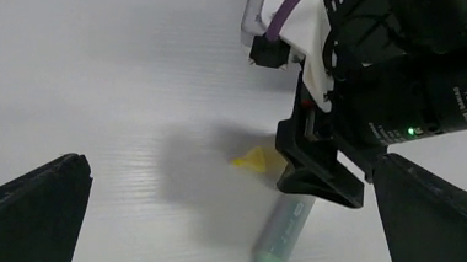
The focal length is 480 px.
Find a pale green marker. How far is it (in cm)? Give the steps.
Pixel: (279, 235)
Edge pixels: (261, 234), (292, 248)
Size in pixels = sqrt((292 - 261)^2 + (248 - 234)^2) = 34 px
True size: about 2.8 cm
Depth = focal length * true size / size in pixels = 480 * 2.8 / 34 = 39.5 cm
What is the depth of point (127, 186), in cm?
37.3
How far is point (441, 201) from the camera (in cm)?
10.1
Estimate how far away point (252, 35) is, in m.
0.281
